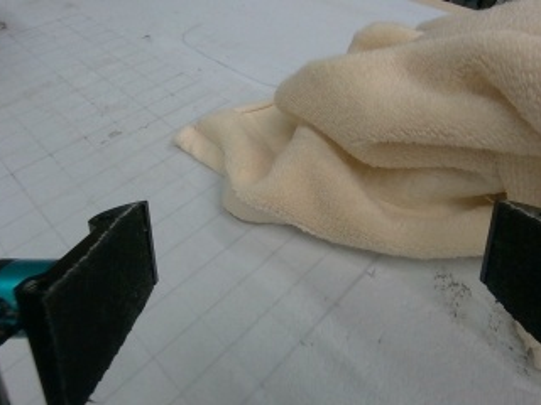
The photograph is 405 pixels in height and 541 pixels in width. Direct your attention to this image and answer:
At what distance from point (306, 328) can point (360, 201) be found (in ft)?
0.206

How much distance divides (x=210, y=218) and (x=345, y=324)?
0.088 m

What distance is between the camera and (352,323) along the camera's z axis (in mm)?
158

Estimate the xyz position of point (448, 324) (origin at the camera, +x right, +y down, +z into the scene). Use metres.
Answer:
(0.077, 0.053, 0.156)

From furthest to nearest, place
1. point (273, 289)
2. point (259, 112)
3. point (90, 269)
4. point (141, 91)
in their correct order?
point (141, 91), point (259, 112), point (273, 289), point (90, 269)

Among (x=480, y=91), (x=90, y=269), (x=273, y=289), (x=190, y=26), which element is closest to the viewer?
(x=90, y=269)

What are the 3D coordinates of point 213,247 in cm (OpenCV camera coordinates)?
(-2.8, 2.3, 18.5)

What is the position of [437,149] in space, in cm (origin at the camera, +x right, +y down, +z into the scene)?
(7.4, -2.3, 16.0)

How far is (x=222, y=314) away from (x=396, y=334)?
0.247ft

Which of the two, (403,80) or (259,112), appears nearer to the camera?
(403,80)

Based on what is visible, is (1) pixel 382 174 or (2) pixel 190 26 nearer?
(1) pixel 382 174

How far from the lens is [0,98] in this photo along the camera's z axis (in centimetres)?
28.0

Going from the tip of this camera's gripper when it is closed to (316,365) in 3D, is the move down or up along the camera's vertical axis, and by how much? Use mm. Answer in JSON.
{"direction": "down", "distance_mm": 59}

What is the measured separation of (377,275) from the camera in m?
0.173

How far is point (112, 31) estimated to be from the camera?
0.355 meters

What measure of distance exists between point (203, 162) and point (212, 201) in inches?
1.26

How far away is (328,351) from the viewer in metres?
0.150

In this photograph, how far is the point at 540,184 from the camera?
5.66 inches

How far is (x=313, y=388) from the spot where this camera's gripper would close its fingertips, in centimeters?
7.2

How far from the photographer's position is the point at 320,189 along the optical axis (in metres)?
0.176

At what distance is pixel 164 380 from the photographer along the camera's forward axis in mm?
144

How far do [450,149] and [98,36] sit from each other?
0.335 meters

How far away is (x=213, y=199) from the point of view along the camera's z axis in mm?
207

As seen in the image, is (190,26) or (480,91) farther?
(190,26)

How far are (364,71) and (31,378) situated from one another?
0.618ft

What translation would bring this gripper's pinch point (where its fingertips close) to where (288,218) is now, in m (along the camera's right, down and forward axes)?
(-0.002, 0.001, 0.069)

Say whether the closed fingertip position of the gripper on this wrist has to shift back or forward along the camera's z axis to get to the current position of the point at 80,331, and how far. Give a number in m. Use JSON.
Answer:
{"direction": "back", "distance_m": 0.046}
